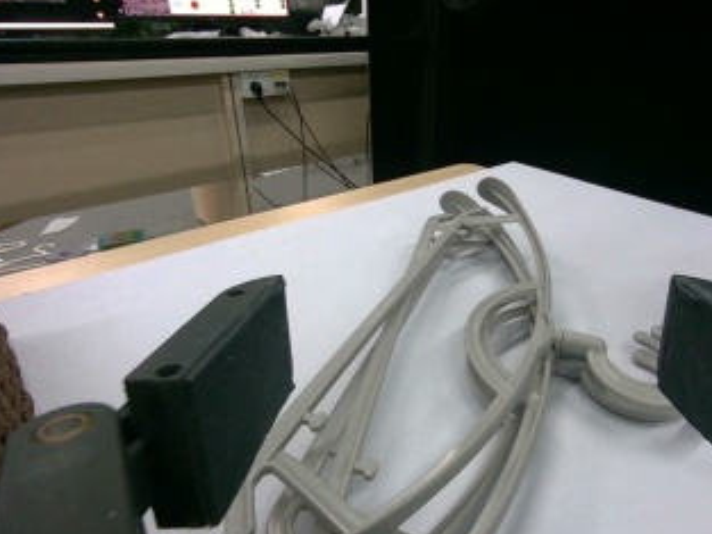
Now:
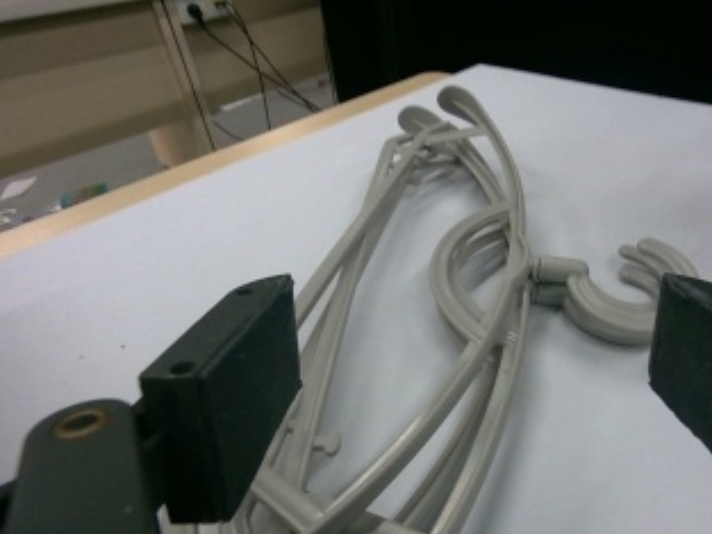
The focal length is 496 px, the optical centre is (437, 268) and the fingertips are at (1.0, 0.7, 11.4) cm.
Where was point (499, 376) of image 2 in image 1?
[521, 430]
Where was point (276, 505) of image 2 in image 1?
[323, 509]
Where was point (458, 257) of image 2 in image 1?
[488, 325]
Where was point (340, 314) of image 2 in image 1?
[381, 361]
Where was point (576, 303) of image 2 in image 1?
[594, 375]
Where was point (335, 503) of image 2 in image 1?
[375, 514]
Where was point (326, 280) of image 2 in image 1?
[369, 333]
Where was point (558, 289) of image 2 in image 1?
[577, 363]
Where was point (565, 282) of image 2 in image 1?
[584, 356]
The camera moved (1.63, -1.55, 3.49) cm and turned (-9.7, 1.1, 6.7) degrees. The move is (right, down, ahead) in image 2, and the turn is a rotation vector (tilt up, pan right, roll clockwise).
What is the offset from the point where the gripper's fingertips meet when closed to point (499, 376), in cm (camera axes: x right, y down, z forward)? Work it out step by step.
In image 1: (521, 430)
Lens distortion: small
Corrected for the turn = (521, 430) rotated by (9.7, -1.1, -6.7) degrees = (521, 331)
Shift in y = 331 − 376 = -45 px
Pixels from centre = 331 − 268 = 63 px
Depth = (focal length × move down − pixels from centre × move ahead) ÷ shift = (496 × (-1.55) − 63 × 3.49) ÷ (-45) = (-768.8 − 219.87) ÷ (-45) = -988.67 ÷ (-45) = 22.0 cm
Right of the camera = (x − centre x) × depth ÷ focal length = (499 − 437) × 22.0 ÷ 496 = 2.8 cm
Down from the camera = (y − centre y) × depth ÷ focal length = (376 − 268) × 22.0 ÷ 496 = 4.8 cm
Offset = (right, down, depth) − fingertips = (2.8, 4.8, 22.0) − (1.0, 0.7, 11.4) = (1.8, 4.1, 10.6) cm
If I closed now, would that point be between the fingertips? no
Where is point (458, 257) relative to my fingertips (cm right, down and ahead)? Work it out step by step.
In image 1: (488, 325)
Lens distortion: small
Corrected for the turn = (488, 325) rotated by (9.7, -1.1, -6.7) degrees = (480, 235)
Shift in x = 480 − 458 = 22 px
Pixels from centre = 480 − 437 = 43 px
Depth = (focal length × move right − pixels from centre × move ahead) ÷ shift = (496 × 1.63 − 43 × 3.49) ÷ 22 = (808.48 − 150.07) ÷ 22 = 658.41 ÷ 22 = 29.9 cm
Right of the camera = (x − centre x) × depth ÷ focal length = (458 − 437) × 29.9 ÷ 496 = 1.3 cm
Down from the camera = (y − centre y) × depth ÷ focal length = (257 − 268) × 29.9 ÷ 496 = -0.7 cm
Offset = (right, down, depth) − fingertips = (1.3, -0.7, 29.9) − (1.0, 0.7, 11.4) = (0.3, -1.4, 18.5) cm
If I closed now, would that point be between the fingertips? no
